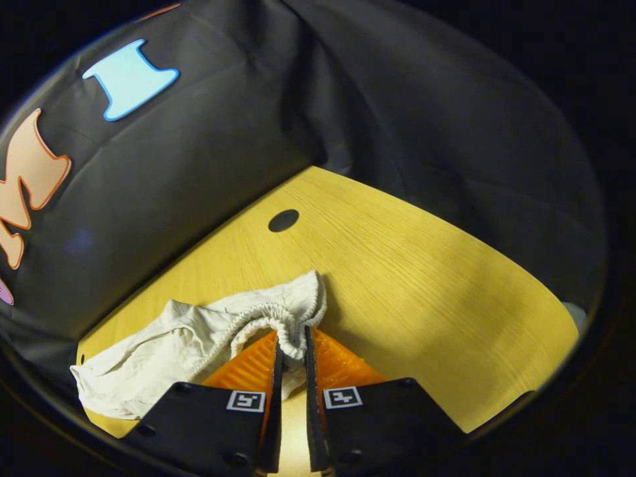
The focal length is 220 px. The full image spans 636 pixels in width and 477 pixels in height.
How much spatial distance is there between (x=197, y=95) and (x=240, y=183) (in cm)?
21.8

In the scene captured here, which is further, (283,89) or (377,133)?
(377,133)

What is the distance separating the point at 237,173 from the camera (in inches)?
14.16

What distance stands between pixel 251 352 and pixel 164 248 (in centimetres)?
37.3

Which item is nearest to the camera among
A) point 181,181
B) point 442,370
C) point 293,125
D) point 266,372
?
point 266,372

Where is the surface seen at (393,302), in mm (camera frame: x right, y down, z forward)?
(73, 67, 184)

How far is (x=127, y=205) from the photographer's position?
254 millimetres

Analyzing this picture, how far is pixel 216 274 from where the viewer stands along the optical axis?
0.985ft

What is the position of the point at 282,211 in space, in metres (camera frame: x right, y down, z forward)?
(-0.061, -0.053, 0.361)

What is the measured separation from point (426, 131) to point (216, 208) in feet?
1.623

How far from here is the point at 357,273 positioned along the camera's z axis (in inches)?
8.83

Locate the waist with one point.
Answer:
(280, 321)

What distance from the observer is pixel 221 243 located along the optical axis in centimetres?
36.0

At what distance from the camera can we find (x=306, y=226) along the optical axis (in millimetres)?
312

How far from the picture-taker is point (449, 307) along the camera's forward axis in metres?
0.158

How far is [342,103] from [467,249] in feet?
1.328

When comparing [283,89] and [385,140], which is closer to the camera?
[283,89]

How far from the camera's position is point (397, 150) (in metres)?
0.459
